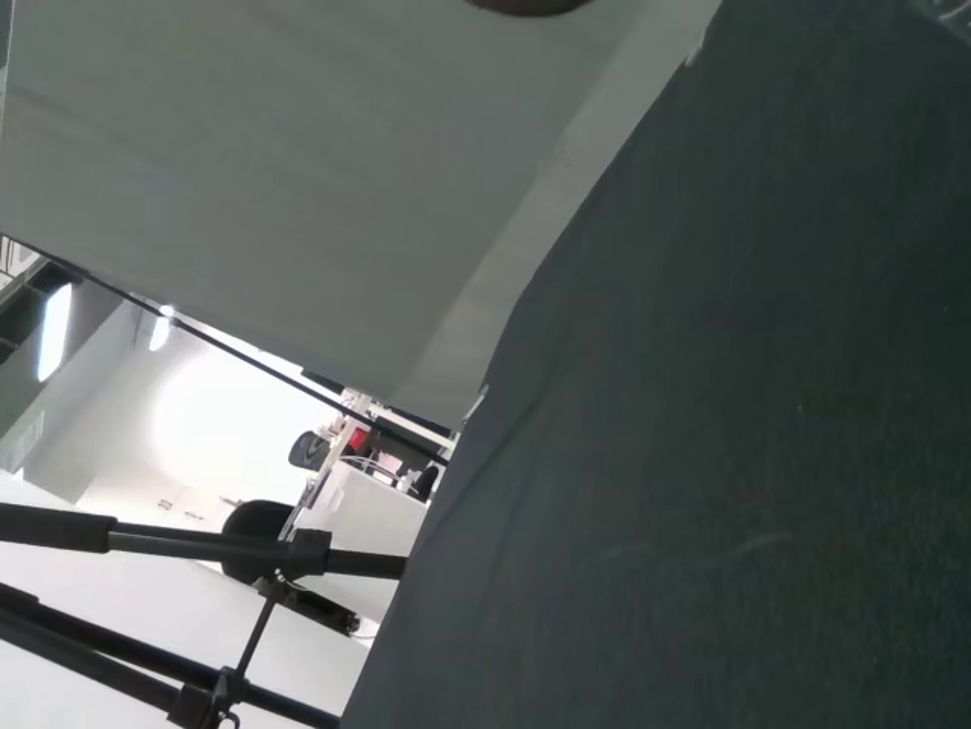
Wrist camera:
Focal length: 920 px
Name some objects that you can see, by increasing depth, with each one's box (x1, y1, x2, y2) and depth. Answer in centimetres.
1. black tripod: [0, 504, 407, 729]; 81.8 cm
2. grey backdrop: [0, 0, 718, 424]; 182.3 cm
3. white desk: [294, 462, 428, 623]; 257.0 cm
4. ceiling light: [36, 284, 73, 383]; 614.2 cm

